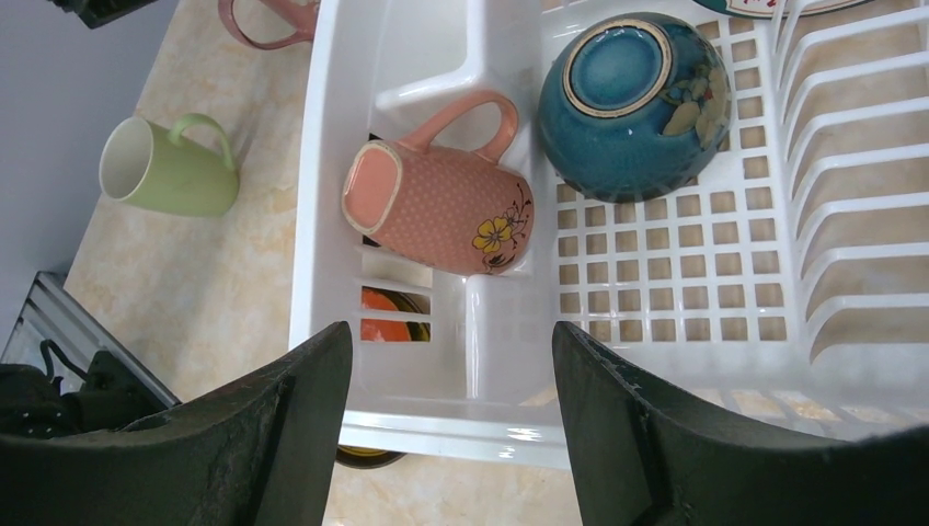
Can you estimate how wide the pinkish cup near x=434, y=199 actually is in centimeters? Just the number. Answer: 11.3
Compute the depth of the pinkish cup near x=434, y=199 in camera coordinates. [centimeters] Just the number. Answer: 25.7
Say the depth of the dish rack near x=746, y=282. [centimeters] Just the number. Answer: 28.4
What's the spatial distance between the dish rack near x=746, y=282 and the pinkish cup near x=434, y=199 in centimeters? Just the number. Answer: 19.4
